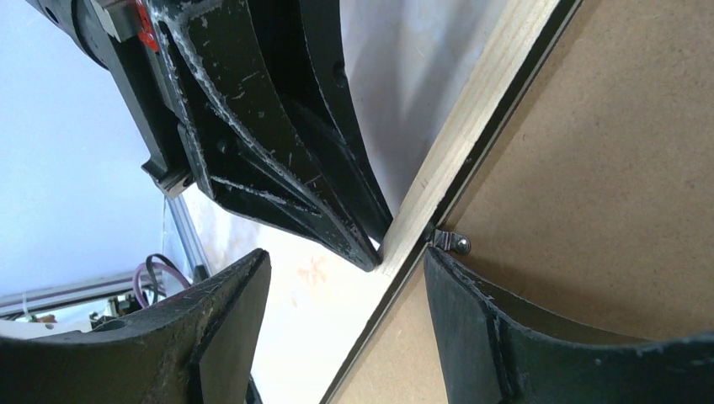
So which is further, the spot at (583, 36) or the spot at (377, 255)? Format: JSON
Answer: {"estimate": "spot at (377, 255)"}
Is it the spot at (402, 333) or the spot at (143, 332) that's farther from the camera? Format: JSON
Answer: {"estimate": "spot at (402, 333)"}
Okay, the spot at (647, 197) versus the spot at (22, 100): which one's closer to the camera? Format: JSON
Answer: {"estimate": "spot at (647, 197)"}
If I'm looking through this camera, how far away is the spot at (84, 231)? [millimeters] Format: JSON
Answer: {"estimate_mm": 606}
